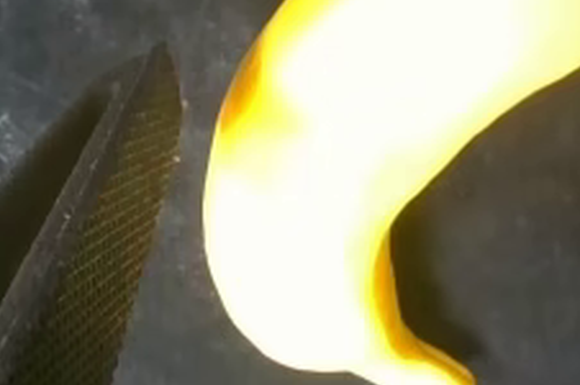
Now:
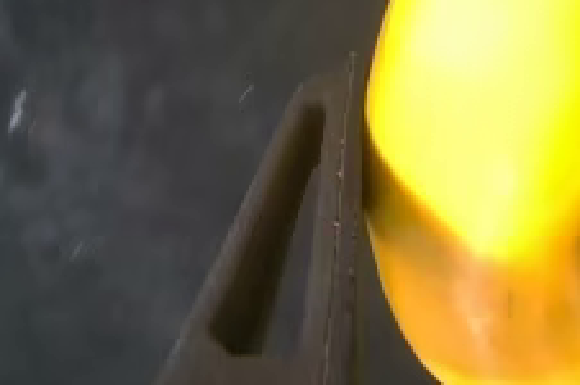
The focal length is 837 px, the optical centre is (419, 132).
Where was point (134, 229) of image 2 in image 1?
hidden
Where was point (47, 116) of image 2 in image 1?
hidden
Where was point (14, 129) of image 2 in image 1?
hidden
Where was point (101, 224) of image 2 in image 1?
hidden
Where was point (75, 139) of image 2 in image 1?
hidden
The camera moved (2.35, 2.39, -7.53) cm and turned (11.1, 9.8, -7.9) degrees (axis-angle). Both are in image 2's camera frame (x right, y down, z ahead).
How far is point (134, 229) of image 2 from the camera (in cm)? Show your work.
In image 1: hidden, so can't triangulate
Estimated depth ~ 24.3 cm
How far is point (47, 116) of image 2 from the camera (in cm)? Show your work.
In image 1: hidden, so can't triangulate
Estimated depth ~ 22.9 cm
